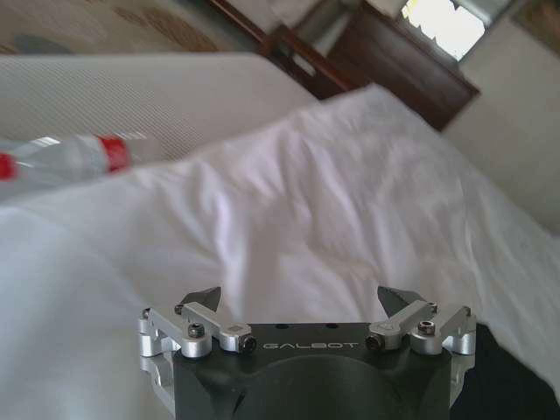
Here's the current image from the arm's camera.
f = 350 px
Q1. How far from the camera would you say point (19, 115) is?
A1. 500 mm

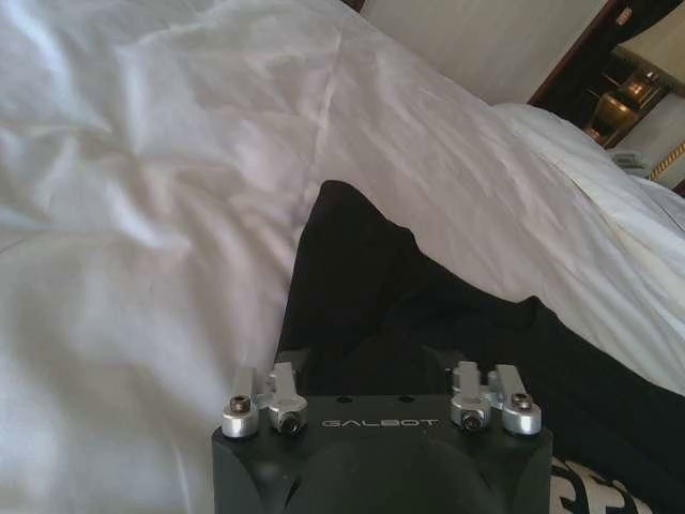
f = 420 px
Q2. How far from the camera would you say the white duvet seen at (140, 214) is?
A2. 254 mm

